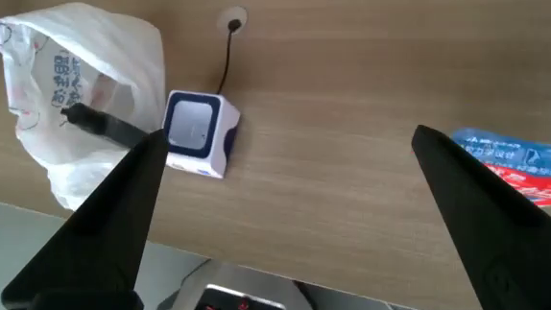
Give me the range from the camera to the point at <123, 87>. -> 0.576 m
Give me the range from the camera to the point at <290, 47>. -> 0.514 m
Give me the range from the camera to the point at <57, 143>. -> 0.500 m
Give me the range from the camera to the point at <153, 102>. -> 0.506 m
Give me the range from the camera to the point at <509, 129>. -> 0.404 m
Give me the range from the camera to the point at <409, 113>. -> 0.439 m
